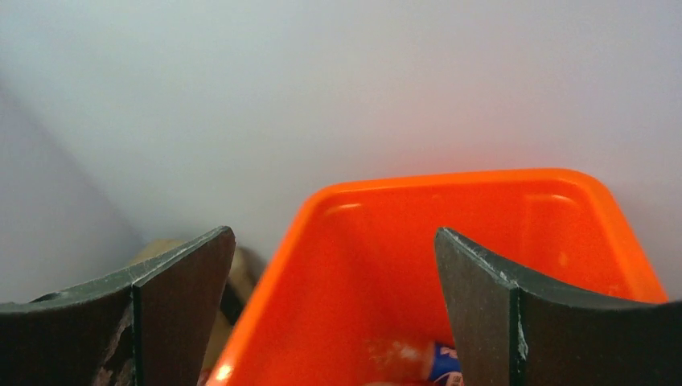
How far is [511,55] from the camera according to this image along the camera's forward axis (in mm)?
334

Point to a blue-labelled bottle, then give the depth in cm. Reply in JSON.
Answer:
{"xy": [438, 361], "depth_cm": 46.1}

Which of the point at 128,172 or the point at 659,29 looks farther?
the point at 128,172

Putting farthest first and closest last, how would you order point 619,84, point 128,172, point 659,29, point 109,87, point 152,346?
1. point 128,172
2. point 109,87
3. point 619,84
4. point 659,29
5. point 152,346

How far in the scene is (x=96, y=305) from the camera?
0.069m

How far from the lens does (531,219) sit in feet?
1.196

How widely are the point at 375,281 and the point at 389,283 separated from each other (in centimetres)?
1.8

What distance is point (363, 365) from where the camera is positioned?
422 mm

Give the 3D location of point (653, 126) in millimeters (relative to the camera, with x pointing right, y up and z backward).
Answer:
(296, 63, -334)

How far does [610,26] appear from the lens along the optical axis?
295mm

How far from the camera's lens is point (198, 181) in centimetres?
61.0

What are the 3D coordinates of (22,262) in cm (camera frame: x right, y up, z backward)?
(-60.0, -13.1, -63.7)

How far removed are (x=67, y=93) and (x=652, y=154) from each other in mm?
832

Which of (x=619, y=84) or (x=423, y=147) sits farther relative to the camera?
(x=423, y=147)

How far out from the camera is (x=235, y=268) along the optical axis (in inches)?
26.40

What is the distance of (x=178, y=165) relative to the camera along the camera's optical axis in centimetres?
60.1

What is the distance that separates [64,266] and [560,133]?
0.889m

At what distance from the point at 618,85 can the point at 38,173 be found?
0.916m
